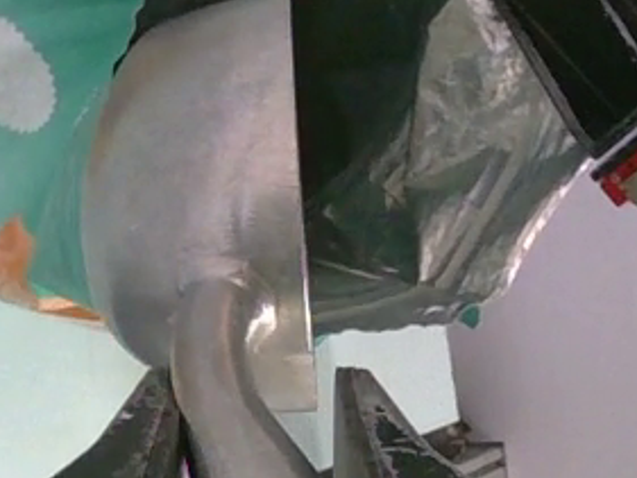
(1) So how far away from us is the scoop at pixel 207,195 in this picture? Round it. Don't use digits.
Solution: Fifteen centimetres
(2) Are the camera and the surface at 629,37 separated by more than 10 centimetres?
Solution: Yes
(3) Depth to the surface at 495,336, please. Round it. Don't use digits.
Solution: Ninety-seven centimetres
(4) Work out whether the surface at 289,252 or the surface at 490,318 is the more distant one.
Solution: The surface at 490,318
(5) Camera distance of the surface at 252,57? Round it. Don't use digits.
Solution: Sixteen centimetres
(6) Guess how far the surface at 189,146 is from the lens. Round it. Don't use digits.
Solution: Sixteen centimetres
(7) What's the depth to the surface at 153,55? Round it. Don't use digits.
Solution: Seventeen centimetres
